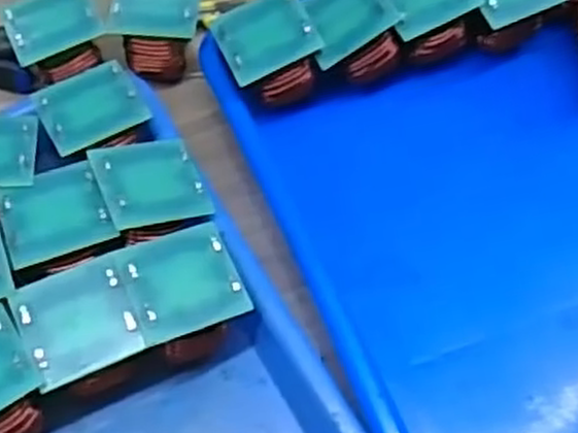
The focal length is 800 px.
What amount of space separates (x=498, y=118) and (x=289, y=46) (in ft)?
0.425

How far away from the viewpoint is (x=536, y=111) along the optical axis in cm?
44.7

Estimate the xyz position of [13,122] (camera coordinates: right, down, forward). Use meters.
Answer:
(-0.133, -0.046, 0.378)

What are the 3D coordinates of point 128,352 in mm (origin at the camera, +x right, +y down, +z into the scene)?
(-66, 55, 325)

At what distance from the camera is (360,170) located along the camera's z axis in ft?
1.376

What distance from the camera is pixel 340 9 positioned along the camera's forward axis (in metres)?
0.411

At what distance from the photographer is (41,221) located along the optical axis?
13.74 inches

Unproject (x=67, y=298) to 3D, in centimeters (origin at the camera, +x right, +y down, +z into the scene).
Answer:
(-9.2, 3.4, 32.8)

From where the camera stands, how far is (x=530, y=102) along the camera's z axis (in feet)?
1.473

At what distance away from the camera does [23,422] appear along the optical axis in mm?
321

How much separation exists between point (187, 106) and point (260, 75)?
0.213 ft

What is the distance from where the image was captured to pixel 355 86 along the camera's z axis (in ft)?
1.433

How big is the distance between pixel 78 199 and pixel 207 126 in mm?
105

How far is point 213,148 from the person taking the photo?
1.430 ft

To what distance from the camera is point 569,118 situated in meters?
0.444
